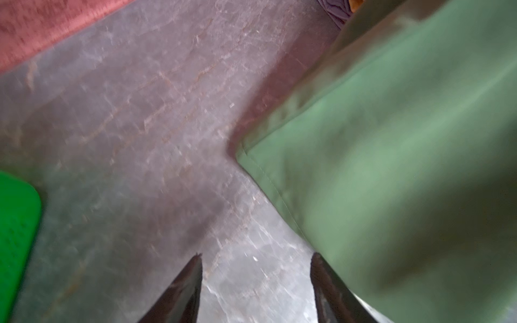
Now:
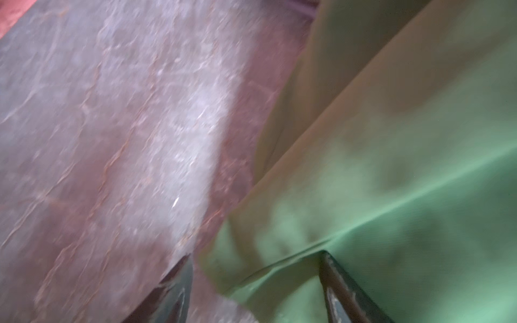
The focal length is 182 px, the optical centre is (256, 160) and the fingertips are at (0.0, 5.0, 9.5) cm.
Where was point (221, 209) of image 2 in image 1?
[256, 118]
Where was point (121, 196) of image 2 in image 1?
[203, 90]
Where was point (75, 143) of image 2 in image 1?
[187, 54]
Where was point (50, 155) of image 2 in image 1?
[171, 55]
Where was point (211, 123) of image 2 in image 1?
[265, 73]
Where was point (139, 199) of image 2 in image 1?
[213, 96]
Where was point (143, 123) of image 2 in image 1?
[227, 58]
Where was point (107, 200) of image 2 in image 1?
[195, 90]
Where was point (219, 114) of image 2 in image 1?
[272, 70]
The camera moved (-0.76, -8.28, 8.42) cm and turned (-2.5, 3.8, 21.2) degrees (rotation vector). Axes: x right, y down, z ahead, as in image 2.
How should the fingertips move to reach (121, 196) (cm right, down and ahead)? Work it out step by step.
In image 1: (203, 90)
Lens distortion: small, but non-square pixels can throw off triangulation
Depth ≈ 13.2 cm
Right of the camera ≈ -9.9 cm
Down from the camera ≈ 2.5 cm
Offset = (right, down, depth) − fingertips = (-9.9, 2.5, 13.2) − (0.0, 5.0, 9.5) = (-9.9, -2.5, 3.7) cm
Between the fingers? no
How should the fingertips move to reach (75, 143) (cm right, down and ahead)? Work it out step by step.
In image 1: (187, 54)
Lens distortion: small, but non-square pixels can throw off triangulation
Depth ≈ 14.1 cm
Right of the camera = (x − centre x) × depth ÷ focal length = (75 − 256) × 14.1 ÷ 182 = -14.0 cm
Down from the camera = (y − centre y) × depth ÷ focal length = (143 − 160) × 14.1 ÷ 182 = -1.3 cm
Offset = (right, down, depth) − fingertips = (-14.0, -1.3, 14.1) − (0.0, 5.0, 9.5) = (-14.0, -6.3, 4.6) cm
Between the fingers? no
